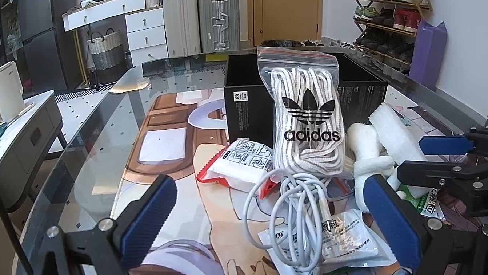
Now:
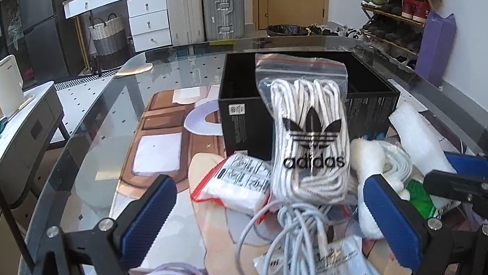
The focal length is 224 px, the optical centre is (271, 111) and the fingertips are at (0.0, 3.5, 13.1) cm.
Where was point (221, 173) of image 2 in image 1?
[225, 155]
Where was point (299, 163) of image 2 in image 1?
[298, 136]
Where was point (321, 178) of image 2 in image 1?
[319, 151]
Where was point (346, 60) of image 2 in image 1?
[338, 56]
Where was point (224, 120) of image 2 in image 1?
[229, 106]
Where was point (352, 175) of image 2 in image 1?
[349, 156]
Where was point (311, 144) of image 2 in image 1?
[309, 120]
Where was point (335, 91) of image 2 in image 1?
[327, 77]
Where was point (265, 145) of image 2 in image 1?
[266, 133]
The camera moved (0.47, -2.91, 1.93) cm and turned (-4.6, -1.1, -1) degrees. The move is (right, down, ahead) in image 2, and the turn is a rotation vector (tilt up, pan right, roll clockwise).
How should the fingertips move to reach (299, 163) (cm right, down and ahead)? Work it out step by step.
Same point in image 1: (298, 136)
Lens distortion: small
Without the rotation = (298, 136) rotated by (4.6, 1.1, 1) degrees = (302, 118)
Disparity in y = 118 - 163 = -45 px
Pixels from centre = 118 - 111 = 7 px
Depth = (focal length × move down - pixels from centre × move ahead) / disparity = (224 × (-2.91) - 7 × 1.93) / (-45) = (-651.84 - 13.51) / (-45) = -665.35 / (-45) = 14.8 cm
Right of the camera = (x - centre x) × depth / focal length = (299 - 271) × 14.8 / 224 = 1.9 cm
Down from the camera = (y - centre y) × depth / focal length = (163 - 111) × 14.8 / 224 = 3.4 cm
Offset = (right, down, depth) - fingertips = (1.9, 3.4, 14.8) - (0.0, 3.5, 13.1) = (1.9, -0.1, 1.7) cm
Between the fingers? no
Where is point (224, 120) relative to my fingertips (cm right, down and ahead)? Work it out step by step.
Same point in image 1: (229, 106)
Lens distortion: small
Without the rotation = (229, 106) rotated by (4.6, 1.1, 1) degrees = (233, 87)
Disparity in y = 87 - 120 = -33 px
Pixels from centre = 87 - 111 = -24 px
Depth = (focal length × move down - pixels from centre × move ahead) / disparity = (224 × (-2.91) - (-24) × 1.93) / (-33) = (-651.84 - (-46.32)) / (-33) = -605.52 / (-33) = 18.3 cm
Right of the camera = (x - centre x) × depth / focal length = (224 - 271) × 18.3 / 224 = -3.8 cm
Down from the camera = (y - centre y) × depth / focal length = (120 - 111) × 18.3 / 224 = 0.7 cm
Offset = (right, down, depth) - fingertips = (-3.8, 0.7, 18.3) - (0.0, 3.5, 13.1) = (-3.8, -2.8, 5.2) cm
Between the fingers? no
